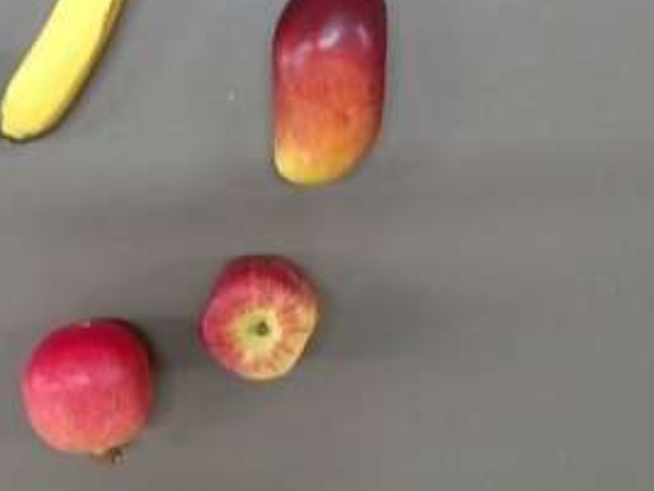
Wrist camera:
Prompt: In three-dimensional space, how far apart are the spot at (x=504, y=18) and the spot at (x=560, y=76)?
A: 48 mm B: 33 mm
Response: A

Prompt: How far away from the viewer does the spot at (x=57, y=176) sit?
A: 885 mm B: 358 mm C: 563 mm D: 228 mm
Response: C

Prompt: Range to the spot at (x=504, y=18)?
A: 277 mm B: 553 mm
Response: B

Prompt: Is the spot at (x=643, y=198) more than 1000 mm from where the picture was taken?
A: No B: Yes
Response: A

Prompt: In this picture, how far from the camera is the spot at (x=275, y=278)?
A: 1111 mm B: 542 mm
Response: B

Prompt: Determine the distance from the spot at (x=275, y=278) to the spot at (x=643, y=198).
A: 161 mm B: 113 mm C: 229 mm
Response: C

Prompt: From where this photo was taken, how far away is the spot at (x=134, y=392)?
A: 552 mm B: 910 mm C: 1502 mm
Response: A

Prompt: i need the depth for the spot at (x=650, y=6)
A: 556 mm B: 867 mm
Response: A

